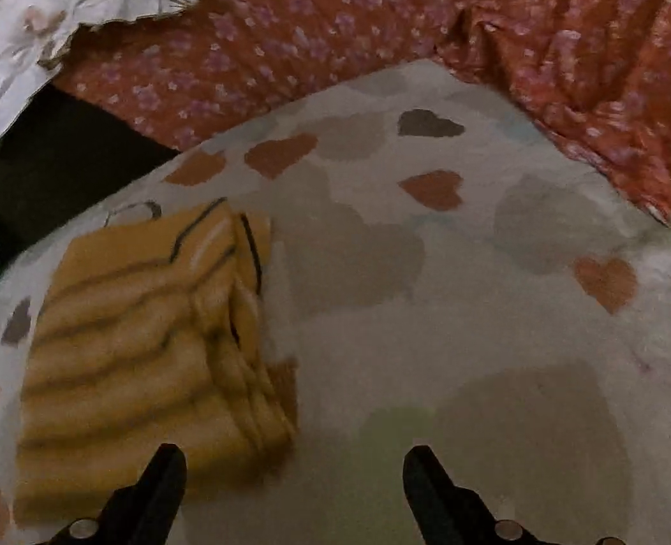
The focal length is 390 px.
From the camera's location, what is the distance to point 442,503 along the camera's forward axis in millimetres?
78

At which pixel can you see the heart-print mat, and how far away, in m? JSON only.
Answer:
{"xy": [524, 418], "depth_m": 0.203}

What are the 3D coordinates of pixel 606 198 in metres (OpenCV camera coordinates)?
(0.259, -0.083, 0.306)

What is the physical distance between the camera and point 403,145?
1.362 ft

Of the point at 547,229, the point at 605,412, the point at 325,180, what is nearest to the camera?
the point at 605,412

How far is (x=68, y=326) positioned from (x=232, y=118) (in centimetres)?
42.2

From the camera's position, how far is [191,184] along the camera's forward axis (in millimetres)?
470

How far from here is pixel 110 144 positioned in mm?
519

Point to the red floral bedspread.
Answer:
(428, 4)

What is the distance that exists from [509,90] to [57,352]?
0.57m

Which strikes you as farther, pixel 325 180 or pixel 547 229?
pixel 325 180

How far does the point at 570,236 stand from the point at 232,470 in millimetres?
311

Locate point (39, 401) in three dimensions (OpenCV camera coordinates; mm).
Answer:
(-215, 86, 214)

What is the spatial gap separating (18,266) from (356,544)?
2.159 ft

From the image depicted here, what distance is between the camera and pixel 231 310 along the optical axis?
0.27m

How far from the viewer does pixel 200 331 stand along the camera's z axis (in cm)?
22.4

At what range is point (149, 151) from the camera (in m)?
0.55

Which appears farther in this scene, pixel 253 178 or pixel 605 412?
pixel 253 178

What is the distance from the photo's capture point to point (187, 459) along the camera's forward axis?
0.608 ft
